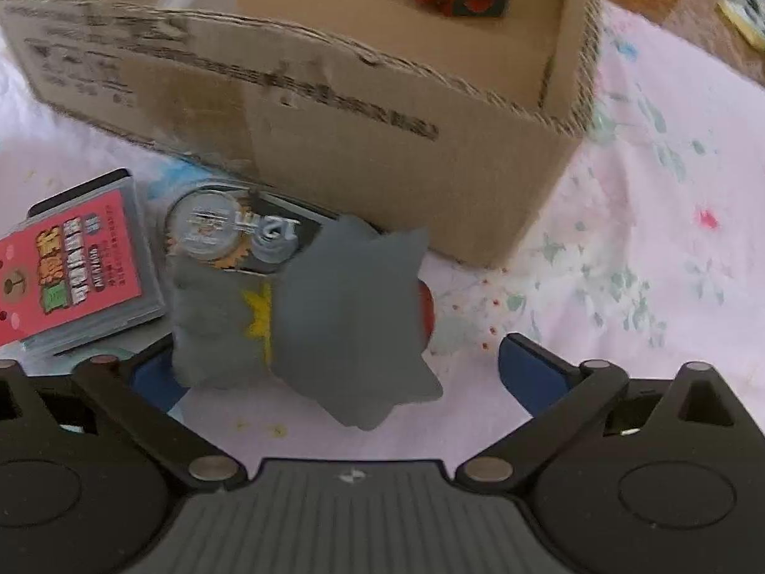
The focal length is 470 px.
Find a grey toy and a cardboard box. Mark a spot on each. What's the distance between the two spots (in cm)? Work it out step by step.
Grey toy: pixel (334, 326), depth ~ 12.2 cm
Cardboard box: pixel (348, 97), depth ~ 12.1 cm
Offset across the image ~ 6.1 cm
Depth offset = 12.2 - 12.1 = 0.1 cm
Straight-line distance = sqrt(offset across the image**2 + depth offset**2) = sqrt(6.1**2 + 0.1**2) = 6.1 cm
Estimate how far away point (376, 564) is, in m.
0.040
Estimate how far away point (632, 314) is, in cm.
16.1
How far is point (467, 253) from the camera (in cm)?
15.7
